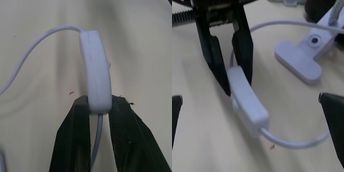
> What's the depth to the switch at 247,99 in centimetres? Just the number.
14.7
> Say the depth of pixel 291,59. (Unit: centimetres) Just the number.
27.7
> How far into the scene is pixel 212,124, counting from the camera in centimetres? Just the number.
21.9
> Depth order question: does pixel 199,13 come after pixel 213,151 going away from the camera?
No
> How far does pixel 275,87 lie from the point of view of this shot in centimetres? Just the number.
26.4
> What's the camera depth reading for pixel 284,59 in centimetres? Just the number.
27.8
